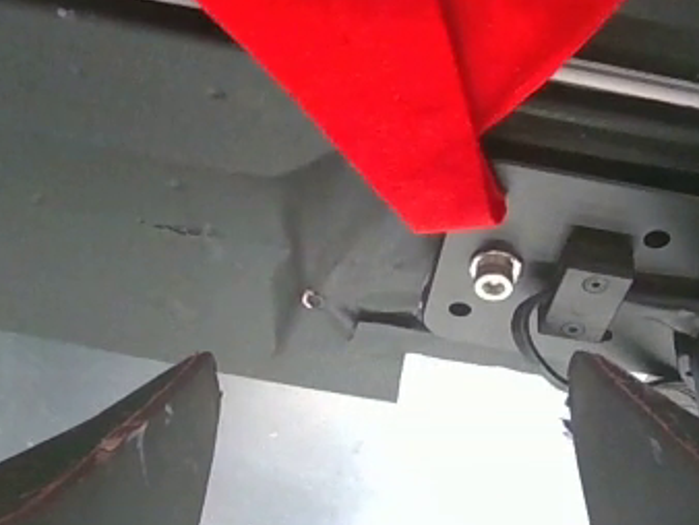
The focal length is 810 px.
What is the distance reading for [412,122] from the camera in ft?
0.565

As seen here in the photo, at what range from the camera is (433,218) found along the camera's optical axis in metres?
0.192

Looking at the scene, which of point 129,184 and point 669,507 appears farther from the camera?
point 129,184

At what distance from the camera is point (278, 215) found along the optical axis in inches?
8.38

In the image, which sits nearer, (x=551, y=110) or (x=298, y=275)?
(x=551, y=110)

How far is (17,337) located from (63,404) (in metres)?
0.042

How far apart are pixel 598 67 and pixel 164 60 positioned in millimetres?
99

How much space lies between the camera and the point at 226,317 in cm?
24.8

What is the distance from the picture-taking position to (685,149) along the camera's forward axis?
18.2 cm

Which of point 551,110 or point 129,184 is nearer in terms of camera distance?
point 551,110

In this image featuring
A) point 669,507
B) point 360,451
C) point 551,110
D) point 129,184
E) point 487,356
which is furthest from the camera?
point 360,451

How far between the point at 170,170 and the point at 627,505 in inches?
5.55

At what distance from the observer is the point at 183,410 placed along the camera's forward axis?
0.125 m

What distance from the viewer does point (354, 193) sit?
203 mm

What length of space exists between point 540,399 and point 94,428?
182mm

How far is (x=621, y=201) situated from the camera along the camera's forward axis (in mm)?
193

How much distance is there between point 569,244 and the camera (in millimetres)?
207

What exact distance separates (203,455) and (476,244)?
0.103m

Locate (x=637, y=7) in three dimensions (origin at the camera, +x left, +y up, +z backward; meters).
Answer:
(-0.064, 0.056, -0.174)

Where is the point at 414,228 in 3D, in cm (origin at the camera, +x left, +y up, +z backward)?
(-1.6, 0.8, -19.6)

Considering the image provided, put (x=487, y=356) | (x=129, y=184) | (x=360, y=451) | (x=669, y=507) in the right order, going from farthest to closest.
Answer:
(x=360, y=451) → (x=487, y=356) → (x=129, y=184) → (x=669, y=507)

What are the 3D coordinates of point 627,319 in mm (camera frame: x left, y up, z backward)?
(-76, -15, -215)

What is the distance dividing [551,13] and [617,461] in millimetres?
85
